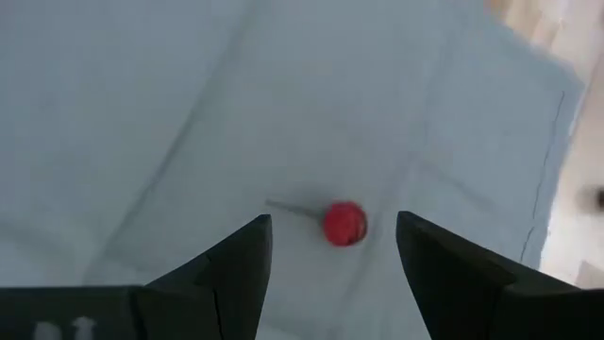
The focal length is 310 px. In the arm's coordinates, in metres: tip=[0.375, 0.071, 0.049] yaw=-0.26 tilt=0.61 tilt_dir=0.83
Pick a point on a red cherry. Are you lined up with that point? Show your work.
Red cherry: pixel (343, 224)
Where the gripper would land if lowered vertically: (295, 228)
Offset right in the image ≈ 0.023 m
Offset up in the image ≈ 0.002 m
Image right, in the arm's axes = (cos(yaw), sin(yaw)) = (cos(-0.26), sin(-0.26)) = (0.966, -0.257)
Image up, in the arm's axes = (-sin(yaw), cos(yaw)) = (0.257, 0.966)
Move = offset right * image right + offset up * image up = 0.023 * (0.966, -0.257) + 0.002 * (0.257, 0.966) = (0.023, -0.004) m
New position = tip + move = (0.375, 0.071) + (0.023, -0.004) = (0.398, 0.067) m
Distance to move = sqrt(0.023^2 + (-0.004)^2) = 0.023 m
Lined up (within 0.02 m)? 0.023 >= 0.02, so no
